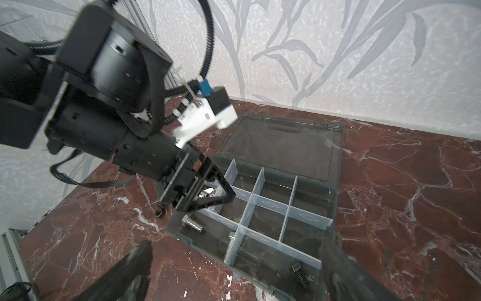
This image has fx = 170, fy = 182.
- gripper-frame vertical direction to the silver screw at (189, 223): down
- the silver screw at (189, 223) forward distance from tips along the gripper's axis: 20.9 centimetres
